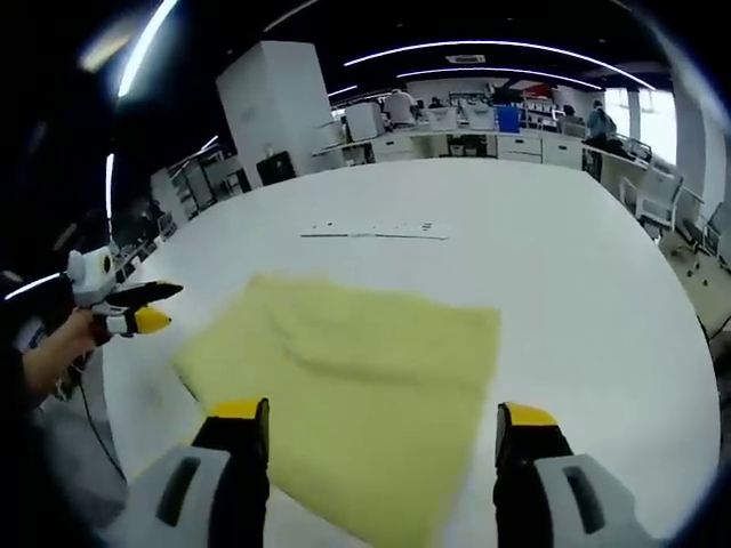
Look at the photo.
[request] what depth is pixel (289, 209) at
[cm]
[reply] 64.8 centimeters
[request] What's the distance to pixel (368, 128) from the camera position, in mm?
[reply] 1955 millimeters
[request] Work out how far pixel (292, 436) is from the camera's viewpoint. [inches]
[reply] 6.5 inches
